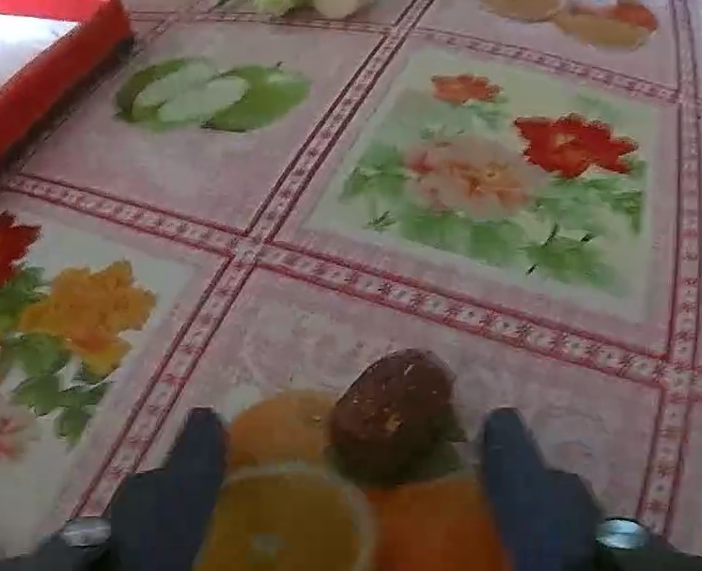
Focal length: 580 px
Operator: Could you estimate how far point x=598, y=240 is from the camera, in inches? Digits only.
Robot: 6
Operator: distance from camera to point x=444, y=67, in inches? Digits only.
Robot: 8
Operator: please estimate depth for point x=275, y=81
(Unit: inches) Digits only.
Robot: 8
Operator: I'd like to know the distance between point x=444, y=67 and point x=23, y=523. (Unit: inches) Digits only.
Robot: 8
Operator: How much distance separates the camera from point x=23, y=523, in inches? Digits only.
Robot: 5
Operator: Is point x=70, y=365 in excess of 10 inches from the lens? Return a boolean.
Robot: false
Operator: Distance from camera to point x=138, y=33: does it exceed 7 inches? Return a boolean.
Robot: true
